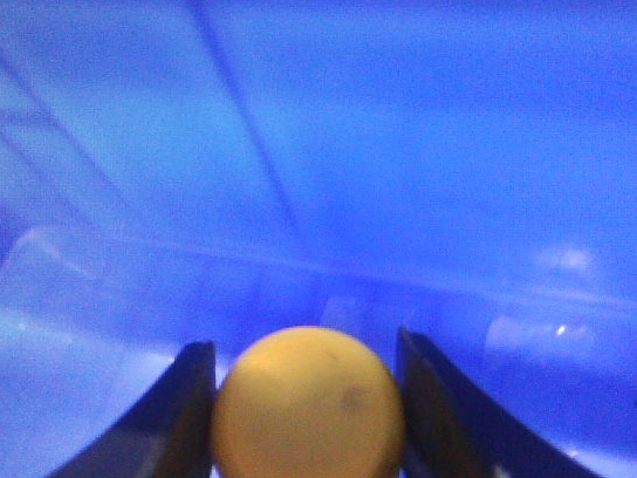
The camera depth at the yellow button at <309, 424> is 108 mm.
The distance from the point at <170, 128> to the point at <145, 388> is 96 mm.
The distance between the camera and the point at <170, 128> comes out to 164 mm.
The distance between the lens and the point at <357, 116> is 139 mm.
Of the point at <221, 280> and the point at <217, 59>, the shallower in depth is the point at <217, 59>.
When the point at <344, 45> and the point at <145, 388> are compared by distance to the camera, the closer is the point at <344, 45>.
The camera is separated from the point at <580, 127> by 125 mm.
